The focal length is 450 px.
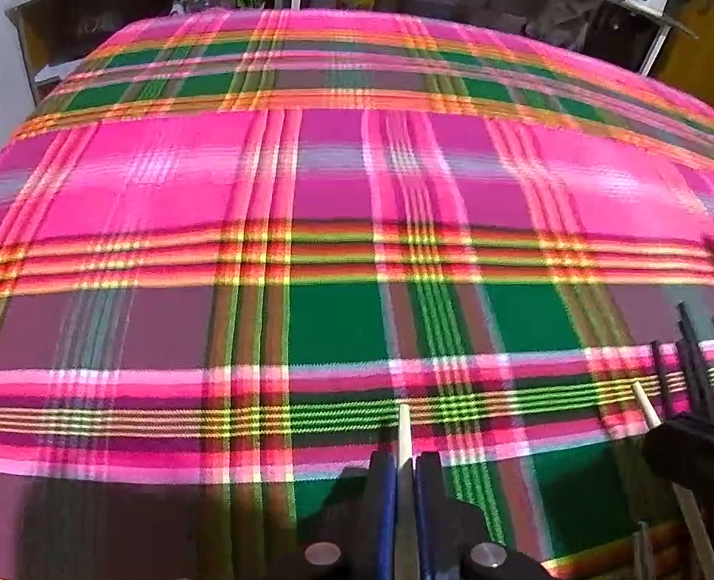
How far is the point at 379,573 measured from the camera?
7.1cm

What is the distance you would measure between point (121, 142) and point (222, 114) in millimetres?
62

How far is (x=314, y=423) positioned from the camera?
0.458 ft

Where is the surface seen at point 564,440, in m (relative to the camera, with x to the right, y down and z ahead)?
(0.073, 0.052, 0.142)

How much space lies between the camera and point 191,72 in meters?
0.29

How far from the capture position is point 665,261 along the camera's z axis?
0.682 feet

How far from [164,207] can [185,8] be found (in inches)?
41.22

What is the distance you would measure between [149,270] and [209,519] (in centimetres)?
10.1

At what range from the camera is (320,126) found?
0.24 m

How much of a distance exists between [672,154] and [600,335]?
0.810ft

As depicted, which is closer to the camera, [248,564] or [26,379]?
[248,564]

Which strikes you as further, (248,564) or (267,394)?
(267,394)

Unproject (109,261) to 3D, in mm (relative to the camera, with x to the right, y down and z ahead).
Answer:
(-105, -15, 172)

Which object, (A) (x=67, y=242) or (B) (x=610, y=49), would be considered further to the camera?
(B) (x=610, y=49)

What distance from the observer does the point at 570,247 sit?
204mm

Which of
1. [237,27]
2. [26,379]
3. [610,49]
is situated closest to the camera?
[26,379]

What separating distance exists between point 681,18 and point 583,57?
3.451ft

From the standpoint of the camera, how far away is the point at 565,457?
137 millimetres

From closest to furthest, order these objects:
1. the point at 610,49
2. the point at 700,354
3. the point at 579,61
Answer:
the point at 700,354, the point at 579,61, the point at 610,49

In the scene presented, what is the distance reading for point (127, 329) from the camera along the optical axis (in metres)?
0.15

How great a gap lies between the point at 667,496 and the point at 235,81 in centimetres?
33.4

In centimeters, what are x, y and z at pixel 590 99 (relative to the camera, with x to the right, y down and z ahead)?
(19.7, -17.4, 33.5)

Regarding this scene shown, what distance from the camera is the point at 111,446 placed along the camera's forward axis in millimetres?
126
